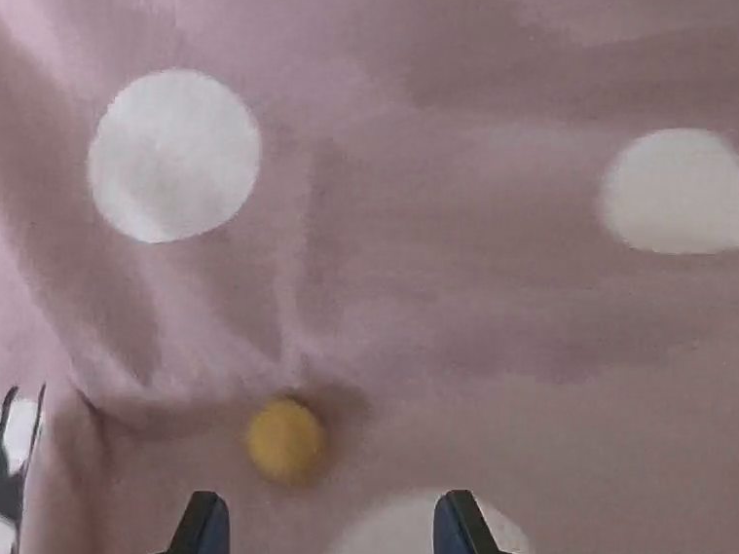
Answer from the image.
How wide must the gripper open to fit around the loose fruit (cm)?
2.9cm

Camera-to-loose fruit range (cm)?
19.3cm

